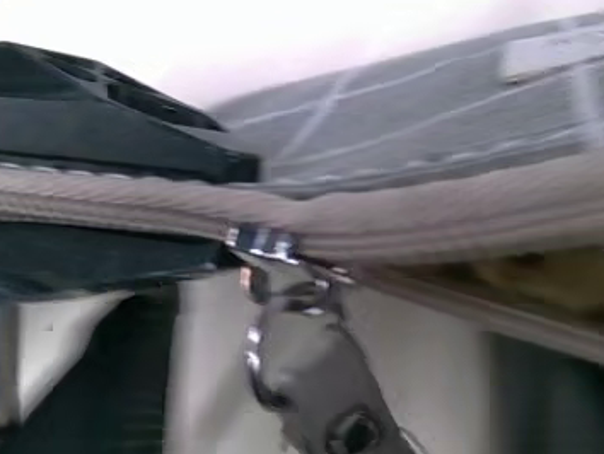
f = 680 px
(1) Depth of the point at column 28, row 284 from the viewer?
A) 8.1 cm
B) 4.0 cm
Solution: A) 8.1 cm
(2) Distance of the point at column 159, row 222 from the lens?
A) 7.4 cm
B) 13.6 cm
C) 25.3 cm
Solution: A) 7.4 cm
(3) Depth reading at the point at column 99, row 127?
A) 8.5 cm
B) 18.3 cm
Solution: A) 8.5 cm
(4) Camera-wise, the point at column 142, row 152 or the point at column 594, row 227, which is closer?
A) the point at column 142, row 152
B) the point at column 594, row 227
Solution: B) the point at column 594, row 227
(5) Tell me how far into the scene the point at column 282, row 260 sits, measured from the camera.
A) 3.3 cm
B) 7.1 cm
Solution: B) 7.1 cm
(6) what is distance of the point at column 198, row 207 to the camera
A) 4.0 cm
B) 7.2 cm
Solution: B) 7.2 cm
